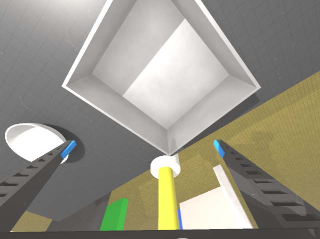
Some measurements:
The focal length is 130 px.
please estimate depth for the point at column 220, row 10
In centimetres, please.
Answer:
The depth of the point at column 220, row 10 is 20.6 centimetres.
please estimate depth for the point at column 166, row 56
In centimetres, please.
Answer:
The depth of the point at column 166, row 56 is 23.6 centimetres.
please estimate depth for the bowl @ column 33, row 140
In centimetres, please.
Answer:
The depth of the bowl @ column 33, row 140 is 33.0 centimetres.
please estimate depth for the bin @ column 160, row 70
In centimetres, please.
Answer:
The depth of the bin @ column 160, row 70 is 24.9 centimetres.
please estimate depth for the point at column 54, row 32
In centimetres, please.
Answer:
The depth of the point at column 54, row 32 is 21.7 centimetres.
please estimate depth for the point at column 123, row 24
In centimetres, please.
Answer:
The depth of the point at column 123, row 24 is 21.1 centimetres.
